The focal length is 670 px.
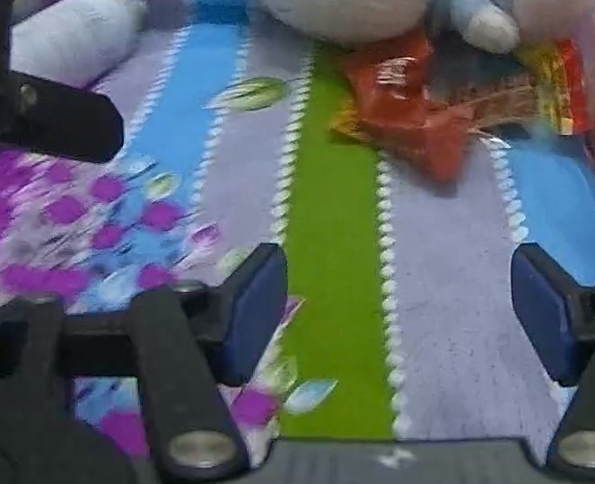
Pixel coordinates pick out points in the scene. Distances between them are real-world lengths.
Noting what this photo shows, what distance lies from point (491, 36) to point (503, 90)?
3.4cm

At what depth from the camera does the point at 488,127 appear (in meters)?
0.35

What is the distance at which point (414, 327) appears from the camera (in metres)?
0.26

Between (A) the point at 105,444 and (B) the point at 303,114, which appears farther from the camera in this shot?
(B) the point at 303,114

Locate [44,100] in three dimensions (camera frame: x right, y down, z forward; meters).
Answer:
(-0.066, -0.033, 0.161)

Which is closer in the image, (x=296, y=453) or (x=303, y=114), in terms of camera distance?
(x=296, y=453)

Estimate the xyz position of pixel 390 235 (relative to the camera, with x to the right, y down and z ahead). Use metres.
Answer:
(0.042, -0.003, 0.304)

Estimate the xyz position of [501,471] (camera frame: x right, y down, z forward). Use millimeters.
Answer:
(18, 22, 57)

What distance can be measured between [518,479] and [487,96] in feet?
1.10

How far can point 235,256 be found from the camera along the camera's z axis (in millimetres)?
307

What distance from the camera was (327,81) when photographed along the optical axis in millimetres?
403

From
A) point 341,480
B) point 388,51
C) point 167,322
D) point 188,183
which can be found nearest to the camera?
point 341,480

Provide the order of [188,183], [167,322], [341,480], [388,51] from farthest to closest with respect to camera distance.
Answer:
[388,51] → [188,183] → [167,322] → [341,480]

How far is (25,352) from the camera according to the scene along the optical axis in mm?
81

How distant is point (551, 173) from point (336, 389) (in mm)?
162

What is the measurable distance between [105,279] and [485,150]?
0.20 meters

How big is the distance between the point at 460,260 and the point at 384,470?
23.6 centimetres

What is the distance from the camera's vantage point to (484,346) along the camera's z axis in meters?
0.25

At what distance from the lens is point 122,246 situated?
314 mm

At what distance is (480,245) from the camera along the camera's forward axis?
291 mm

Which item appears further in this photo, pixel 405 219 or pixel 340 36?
pixel 340 36

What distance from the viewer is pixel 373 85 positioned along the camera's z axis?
36.8 cm

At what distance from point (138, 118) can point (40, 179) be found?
0.241 ft
